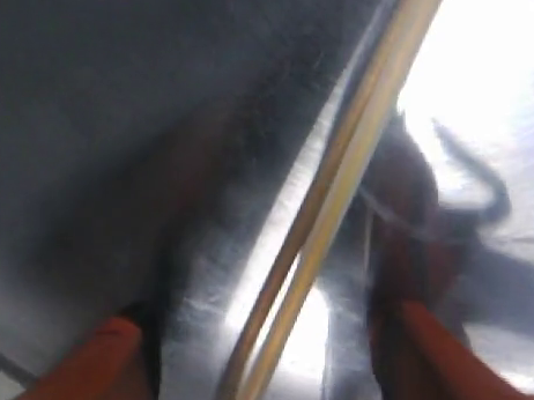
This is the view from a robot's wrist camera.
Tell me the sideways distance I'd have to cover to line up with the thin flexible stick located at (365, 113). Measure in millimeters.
right by 17 mm
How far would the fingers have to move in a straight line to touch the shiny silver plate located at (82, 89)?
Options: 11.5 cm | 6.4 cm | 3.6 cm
6.4 cm
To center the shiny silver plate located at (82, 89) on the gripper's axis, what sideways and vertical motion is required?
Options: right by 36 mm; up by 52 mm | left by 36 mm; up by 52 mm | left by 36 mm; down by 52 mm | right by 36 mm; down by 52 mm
left by 36 mm; up by 52 mm
